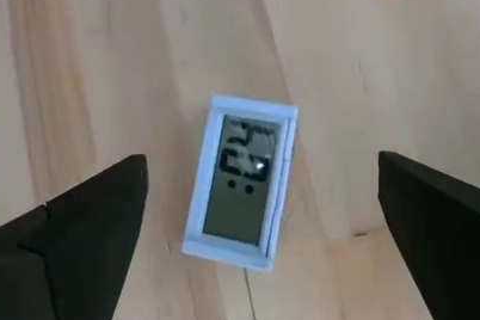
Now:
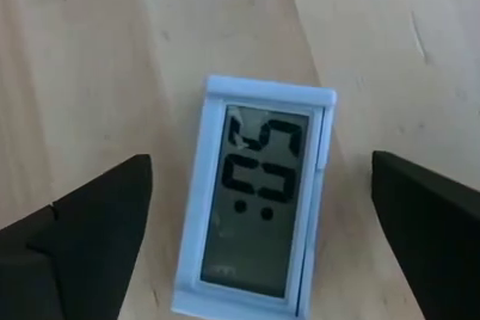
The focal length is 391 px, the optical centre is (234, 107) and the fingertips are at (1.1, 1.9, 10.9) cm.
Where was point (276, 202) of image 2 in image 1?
[255, 181]
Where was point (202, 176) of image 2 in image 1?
[206, 163]
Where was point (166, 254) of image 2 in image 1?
[177, 217]
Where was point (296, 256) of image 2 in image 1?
[267, 218]
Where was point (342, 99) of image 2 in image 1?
[302, 113]
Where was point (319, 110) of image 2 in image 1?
[286, 120]
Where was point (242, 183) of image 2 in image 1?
[233, 168]
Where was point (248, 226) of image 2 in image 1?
[236, 197]
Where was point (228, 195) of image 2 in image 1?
[224, 176]
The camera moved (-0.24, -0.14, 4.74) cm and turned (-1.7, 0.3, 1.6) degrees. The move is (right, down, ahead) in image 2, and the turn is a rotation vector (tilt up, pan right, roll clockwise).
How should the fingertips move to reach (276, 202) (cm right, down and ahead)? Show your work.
Match in image 1: (255, 181)
Lens distortion: small
Corrected for the turn = (255, 181) rotated by (1.7, -0.3, -1.6) degrees = (255, 168)
Disparity in y = 168 - 202 = -34 px
Pixels from centre = 168 - 107 = 61 px
Depth = (focal length × move down - pixels from centre × move ahead) / disparity = (391 × (-0.14) - 61 × 4.74) / (-34) = (-54.74 - 289.14) / (-34) = -343.88 / (-34) = 10.1 cm
Right of the camera = (x - centre x) × depth / focal length = (276 - 234) × 10.1 / 391 = 1.1 cm
Down from the camera = (y - centre y) × depth / focal length = (202 - 107) × 10.1 / 391 = 2.5 cm
From the fingertips = (right, down, depth) - fingertips = (1.1, 2.5, 10.1) - (1.1, 1.9, 10.9) = (0.0, 0.6, -0.8) cm
Between the fingers? yes
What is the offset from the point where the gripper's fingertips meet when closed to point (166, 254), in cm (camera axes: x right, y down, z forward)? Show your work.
Match in image 1: (177, 217)
Lens distortion: small
Corrected for the turn = (177, 217) rotated by (1.7, -0.3, -1.6) degrees = (178, 206)
Disparity in y = 206 - 254 = -48 px
Pixels from centre = 206 - 107 = 99 px
Depth = (focal length × move down - pixels from centre × move ahead) / disparity = (391 × (-0.14) - 99 × 4.74) / (-48) = (-54.74 - 469.26) / (-48) = -524 / (-48) = 10.9 cm
Right of the camera = (x - centre x) × depth / focal length = (166 - 234) × 10.9 / 391 = -1.9 cm
Down from the camera = (y - centre y) × depth / focal length = (254 - 107) × 10.9 / 391 = 4.1 cm
From the fingertips = (right, down, depth) - fingertips = (-1.9, 4.1, 10.9) - (1.1, 1.9, 10.9) = (-3.0, 2.2, 0.0) cm
Between the fingers? no
